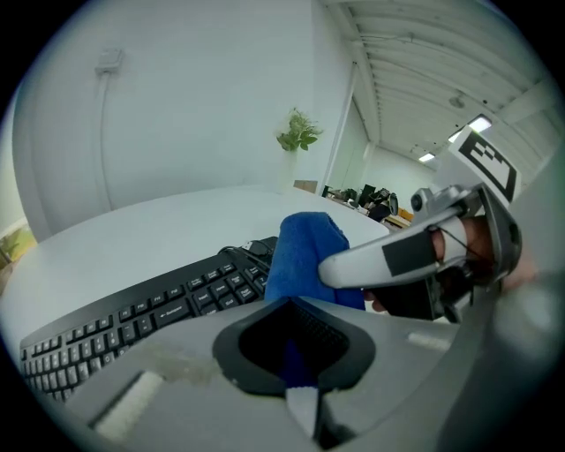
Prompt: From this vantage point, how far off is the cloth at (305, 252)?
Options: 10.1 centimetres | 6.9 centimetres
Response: 10.1 centimetres

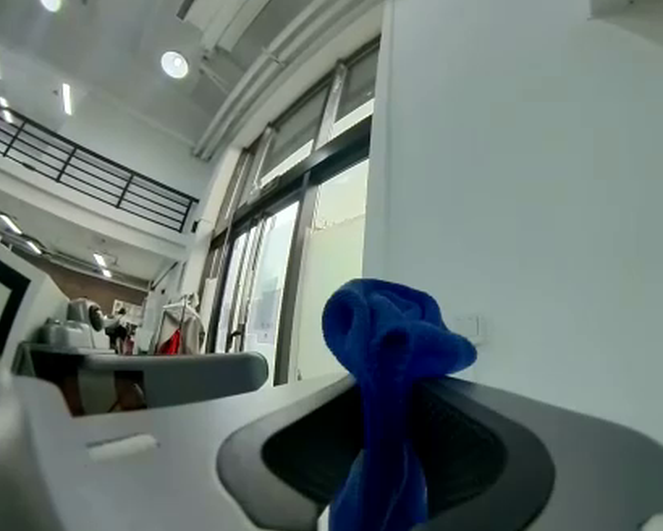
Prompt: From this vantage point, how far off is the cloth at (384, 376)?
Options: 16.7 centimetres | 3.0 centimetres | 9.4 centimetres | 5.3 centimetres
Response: 9.4 centimetres

